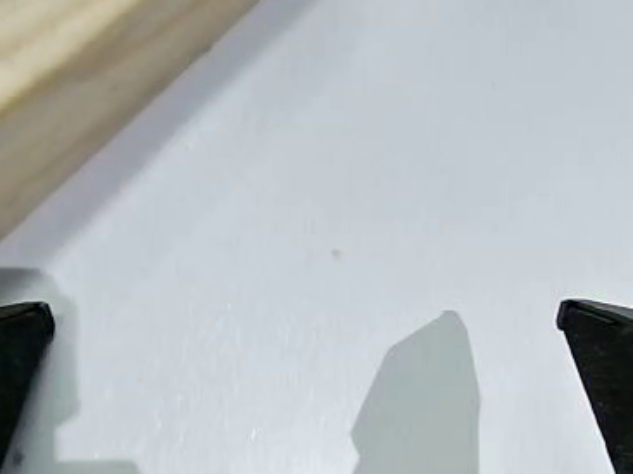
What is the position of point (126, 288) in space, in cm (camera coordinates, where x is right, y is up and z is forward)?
(-3.9, -1.1, 10.6)

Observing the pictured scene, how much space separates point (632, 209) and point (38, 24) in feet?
0.48

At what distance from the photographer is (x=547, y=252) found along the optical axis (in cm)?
13.5

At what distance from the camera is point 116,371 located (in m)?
0.10

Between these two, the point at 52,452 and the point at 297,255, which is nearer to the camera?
the point at 52,452

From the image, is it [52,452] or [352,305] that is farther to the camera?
[352,305]

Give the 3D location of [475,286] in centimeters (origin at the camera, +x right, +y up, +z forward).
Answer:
(3.8, -1.2, 12.6)

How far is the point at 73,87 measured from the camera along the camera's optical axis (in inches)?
3.71

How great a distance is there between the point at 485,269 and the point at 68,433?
0.10m

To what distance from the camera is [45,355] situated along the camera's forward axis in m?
0.10

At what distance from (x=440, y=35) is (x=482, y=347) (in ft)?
0.29

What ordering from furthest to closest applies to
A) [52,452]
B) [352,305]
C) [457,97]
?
[457,97] → [352,305] → [52,452]

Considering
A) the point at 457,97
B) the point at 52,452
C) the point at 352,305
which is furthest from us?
the point at 457,97

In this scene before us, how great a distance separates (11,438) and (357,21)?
0.426 ft

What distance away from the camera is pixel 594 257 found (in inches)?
5.42

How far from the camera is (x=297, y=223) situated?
122 mm

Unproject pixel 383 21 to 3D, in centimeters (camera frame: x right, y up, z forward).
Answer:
(1.8, 5.9, 15.2)

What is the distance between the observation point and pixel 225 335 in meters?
0.11

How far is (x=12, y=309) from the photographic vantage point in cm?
8.2

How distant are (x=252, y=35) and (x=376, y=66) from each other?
0.110 ft

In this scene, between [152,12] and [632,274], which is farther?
[632,274]

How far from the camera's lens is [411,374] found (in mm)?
114

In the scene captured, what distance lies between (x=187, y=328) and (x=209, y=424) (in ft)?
0.07
